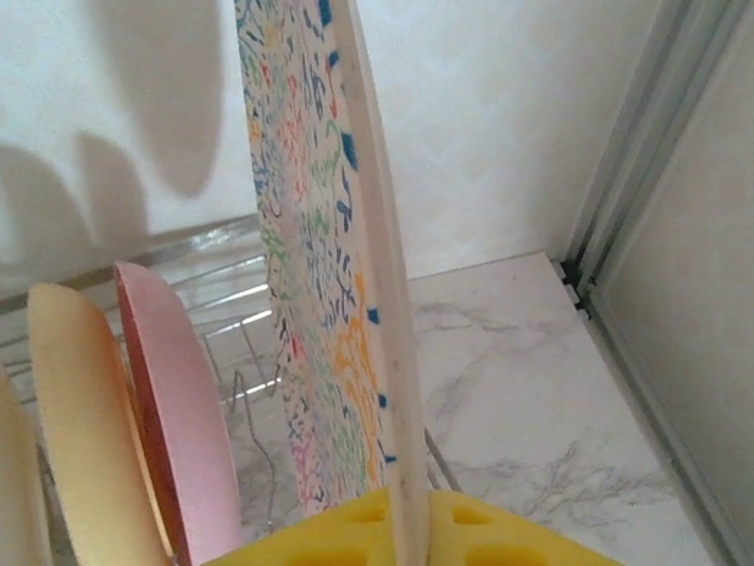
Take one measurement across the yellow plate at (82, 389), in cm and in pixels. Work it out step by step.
Actual size ≈ 3.4 cm
Edges: (53, 469), (137, 449)
Apparent size = sqrt((137 - 53)^2 + (469 - 449)^2) = 86 px
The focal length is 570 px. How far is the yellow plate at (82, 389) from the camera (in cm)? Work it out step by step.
Distance from the camera = focal length * actual size / apparent size = 570 * 3.4 / 86 = 22.5 cm
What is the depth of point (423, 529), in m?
0.065
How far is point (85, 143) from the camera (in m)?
0.320
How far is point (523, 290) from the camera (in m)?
0.515
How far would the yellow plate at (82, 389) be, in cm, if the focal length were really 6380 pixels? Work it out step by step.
Distance from the camera = focal length * actual size / apparent size = 6380 * 3.4 / 86 = 252.2 cm
